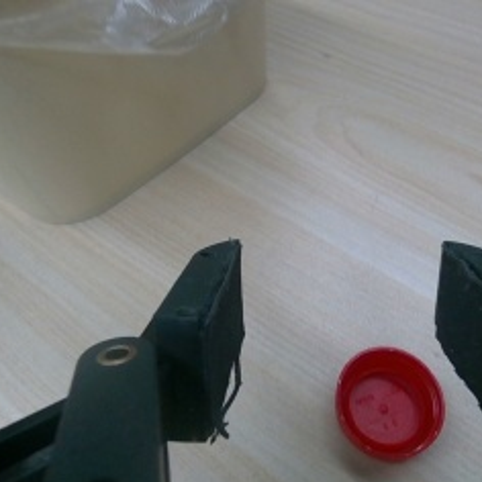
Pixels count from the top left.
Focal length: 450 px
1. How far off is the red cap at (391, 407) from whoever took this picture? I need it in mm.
142 millimeters
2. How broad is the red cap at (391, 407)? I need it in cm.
3.3 centimeters
